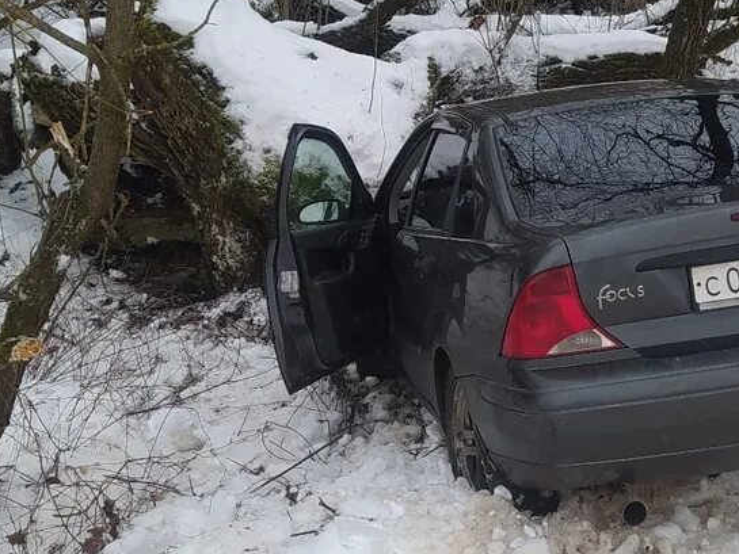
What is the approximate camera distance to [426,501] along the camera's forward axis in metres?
4.06

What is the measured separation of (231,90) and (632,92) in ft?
11.2

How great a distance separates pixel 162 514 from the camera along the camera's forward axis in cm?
458

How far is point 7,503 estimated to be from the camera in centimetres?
498

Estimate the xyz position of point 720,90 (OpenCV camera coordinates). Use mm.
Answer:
(1316, -704, 4165)

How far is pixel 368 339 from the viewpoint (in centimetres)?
503

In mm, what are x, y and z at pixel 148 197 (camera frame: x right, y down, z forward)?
(-1563, -577, 8457)

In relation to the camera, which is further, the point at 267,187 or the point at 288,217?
the point at 267,187

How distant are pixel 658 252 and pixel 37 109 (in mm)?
5941

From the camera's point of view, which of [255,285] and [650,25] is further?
[650,25]

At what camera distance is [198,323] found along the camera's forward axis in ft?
23.2

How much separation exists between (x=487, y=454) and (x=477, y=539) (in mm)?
288

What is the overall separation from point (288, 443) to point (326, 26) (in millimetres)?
6143

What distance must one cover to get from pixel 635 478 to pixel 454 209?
1273 millimetres

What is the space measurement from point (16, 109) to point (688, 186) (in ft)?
17.3

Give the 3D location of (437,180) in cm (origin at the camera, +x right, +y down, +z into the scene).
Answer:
(27, -38, 452)

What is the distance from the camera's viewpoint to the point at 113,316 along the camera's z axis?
7.64 m

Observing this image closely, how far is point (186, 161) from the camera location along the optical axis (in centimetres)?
726

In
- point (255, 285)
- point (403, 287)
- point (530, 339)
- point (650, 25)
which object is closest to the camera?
point (530, 339)

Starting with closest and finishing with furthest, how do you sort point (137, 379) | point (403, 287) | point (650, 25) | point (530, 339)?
point (530, 339), point (403, 287), point (137, 379), point (650, 25)

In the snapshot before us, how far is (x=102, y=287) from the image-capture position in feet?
26.7

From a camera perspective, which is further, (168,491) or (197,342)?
(197,342)

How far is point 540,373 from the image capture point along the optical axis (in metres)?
3.33
